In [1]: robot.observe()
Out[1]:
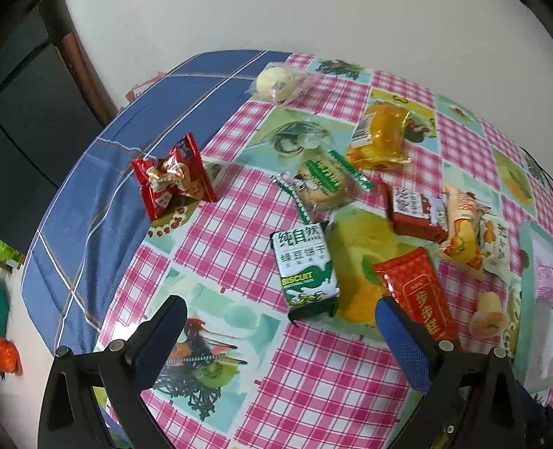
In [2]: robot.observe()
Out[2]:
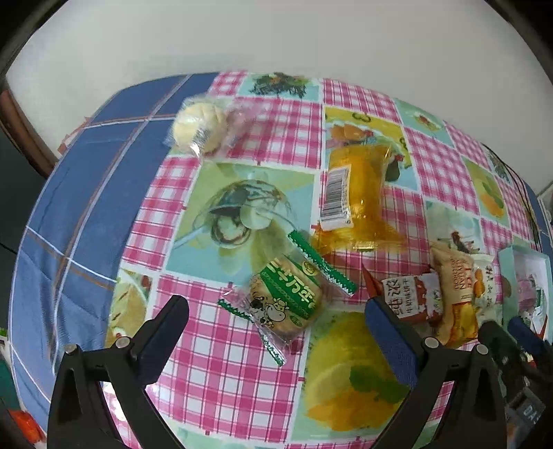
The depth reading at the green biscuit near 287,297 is 13.2 cm.
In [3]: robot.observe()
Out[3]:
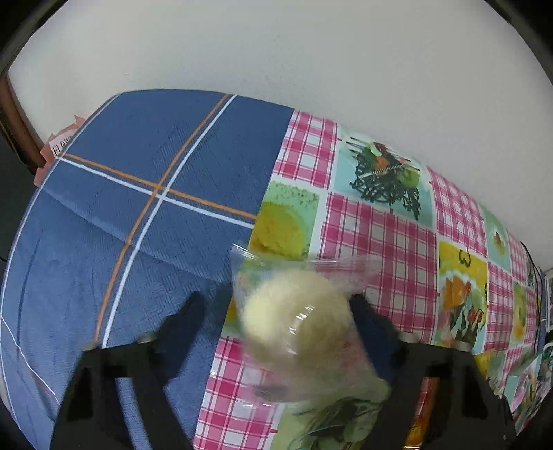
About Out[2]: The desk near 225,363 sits 13.2 cm from the camera.
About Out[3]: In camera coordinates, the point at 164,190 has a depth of 15.0 cm.
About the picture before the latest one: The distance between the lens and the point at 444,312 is 12.7 cm.
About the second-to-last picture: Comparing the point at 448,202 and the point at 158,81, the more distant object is the point at 158,81.
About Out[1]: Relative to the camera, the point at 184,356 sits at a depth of 15.4 cm.
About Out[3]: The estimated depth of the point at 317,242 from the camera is 14.9 cm.
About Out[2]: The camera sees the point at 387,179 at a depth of 19.8 cm.
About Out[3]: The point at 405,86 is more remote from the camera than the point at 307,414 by 3.5 cm.
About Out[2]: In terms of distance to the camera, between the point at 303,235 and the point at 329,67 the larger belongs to the point at 329,67.
